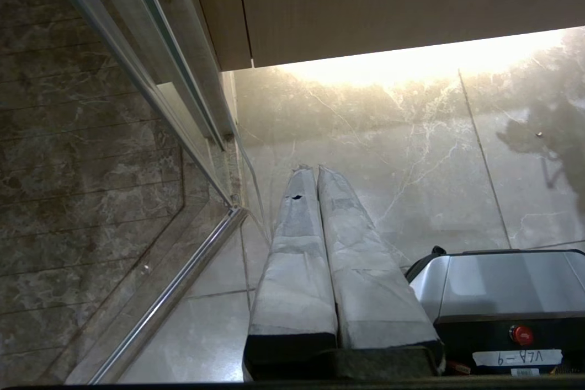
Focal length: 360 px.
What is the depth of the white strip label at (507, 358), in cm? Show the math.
True size ≈ 12.8 cm
Edge pixels: (474, 360), (562, 357)
Size in the image = √((562 - 474)² + (360 - 357)²) = 88 px
Depth = focal length × true size / size in the image = 360 × 12.8 / 88 = 52.4 cm
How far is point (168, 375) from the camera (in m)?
0.74
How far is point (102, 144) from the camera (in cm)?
84.3
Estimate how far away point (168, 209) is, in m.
0.80
